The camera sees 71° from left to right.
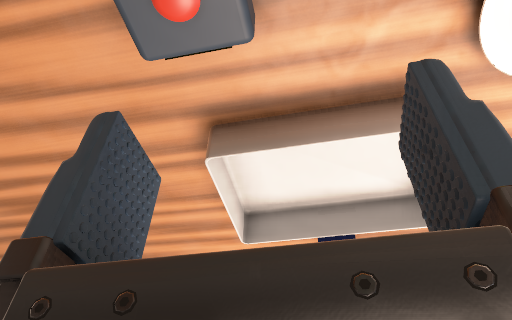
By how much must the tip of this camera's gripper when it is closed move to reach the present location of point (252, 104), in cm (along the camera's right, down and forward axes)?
(-0.7, -4.9, 26.3)

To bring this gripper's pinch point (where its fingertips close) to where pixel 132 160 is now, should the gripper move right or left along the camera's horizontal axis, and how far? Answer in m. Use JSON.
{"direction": "left", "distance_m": 0.048}

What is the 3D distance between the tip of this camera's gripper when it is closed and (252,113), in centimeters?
27.6

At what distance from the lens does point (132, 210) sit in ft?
0.409

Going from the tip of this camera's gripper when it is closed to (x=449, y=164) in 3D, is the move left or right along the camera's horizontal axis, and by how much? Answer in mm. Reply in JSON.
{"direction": "right", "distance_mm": 43}

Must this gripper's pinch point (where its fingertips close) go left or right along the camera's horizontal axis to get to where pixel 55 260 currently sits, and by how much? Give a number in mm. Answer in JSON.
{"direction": "left", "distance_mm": 53}

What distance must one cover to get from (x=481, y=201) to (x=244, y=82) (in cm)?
31.7

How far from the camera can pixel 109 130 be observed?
11.8cm

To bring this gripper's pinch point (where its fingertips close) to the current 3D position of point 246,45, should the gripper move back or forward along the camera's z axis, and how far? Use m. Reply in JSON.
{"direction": "forward", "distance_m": 0.212}

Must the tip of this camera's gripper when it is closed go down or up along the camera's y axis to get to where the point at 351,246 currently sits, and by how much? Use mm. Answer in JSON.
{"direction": "down", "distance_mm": 27}

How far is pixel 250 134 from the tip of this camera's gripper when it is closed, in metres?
0.257

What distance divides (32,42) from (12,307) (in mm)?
349

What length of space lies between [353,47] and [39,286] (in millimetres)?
330

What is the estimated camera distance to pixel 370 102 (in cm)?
38.3

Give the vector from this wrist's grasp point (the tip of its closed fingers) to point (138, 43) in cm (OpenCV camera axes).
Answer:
(-9.9, -8.4, 16.4)

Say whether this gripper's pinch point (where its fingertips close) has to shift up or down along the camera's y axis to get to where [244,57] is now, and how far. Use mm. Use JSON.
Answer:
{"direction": "up", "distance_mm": 89}

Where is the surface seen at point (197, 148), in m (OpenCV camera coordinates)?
(-0.072, -0.014, 0.445)

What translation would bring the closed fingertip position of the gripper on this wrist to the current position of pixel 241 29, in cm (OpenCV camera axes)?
(-1.5, -9.1, 15.3)

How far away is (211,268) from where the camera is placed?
0.068m

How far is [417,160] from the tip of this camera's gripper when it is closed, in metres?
0.052
